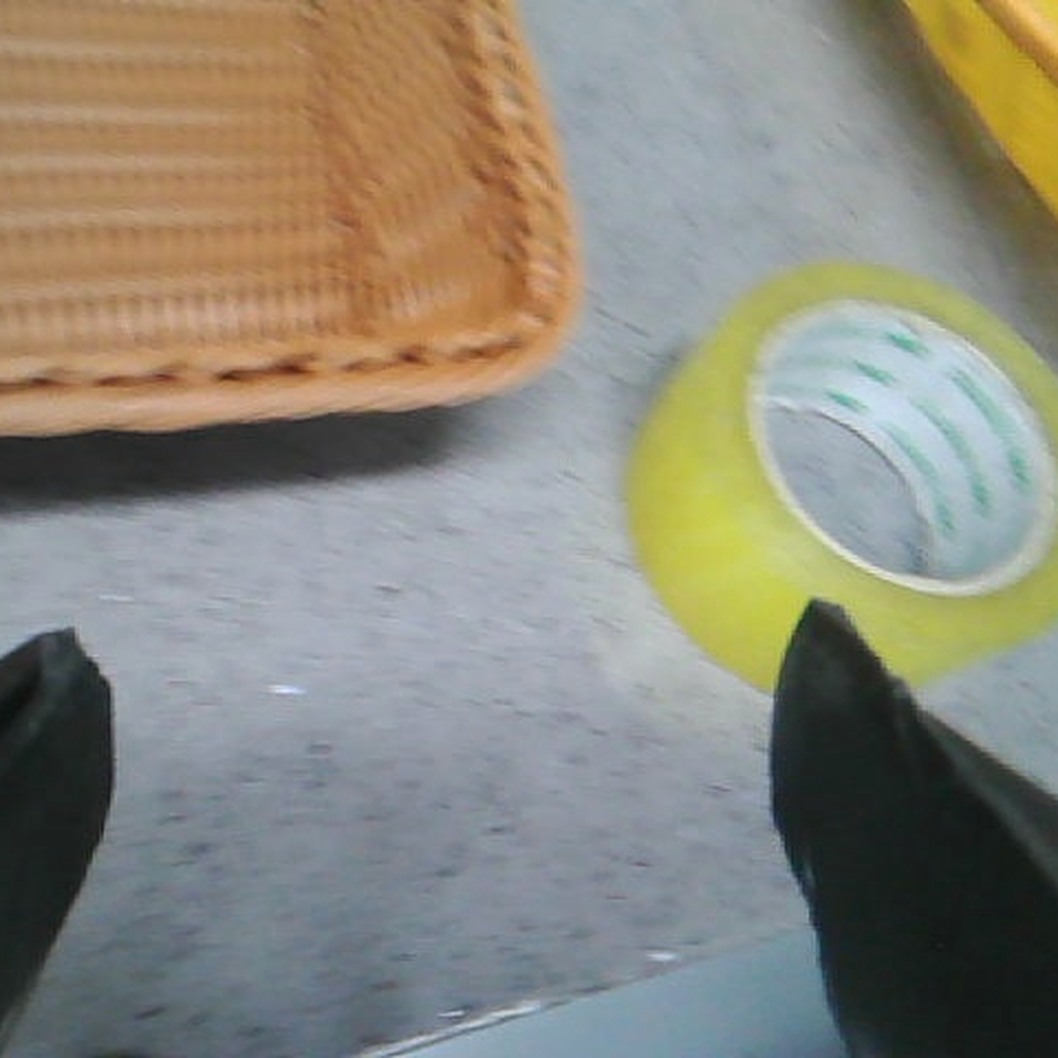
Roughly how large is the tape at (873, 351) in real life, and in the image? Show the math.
Actual span ≈ 11.7 cm
Edges: (709, 651), (1020, 340)
Span in the image = √((1020 - 709)² + (651 - 340)²) = 440 px
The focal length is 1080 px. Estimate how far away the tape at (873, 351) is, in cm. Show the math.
Distance from the camera = focal length × actual span / span in the image = 1080 × 11.7 / 440 = 28.7 cm
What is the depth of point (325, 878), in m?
0.23
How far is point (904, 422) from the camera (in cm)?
30.8
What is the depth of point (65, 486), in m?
0.26
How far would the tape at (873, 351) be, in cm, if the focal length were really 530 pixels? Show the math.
Distance from the camera = focal length × actual span / span in the image = 530 × 11.7 / 440 = 14.1 cm
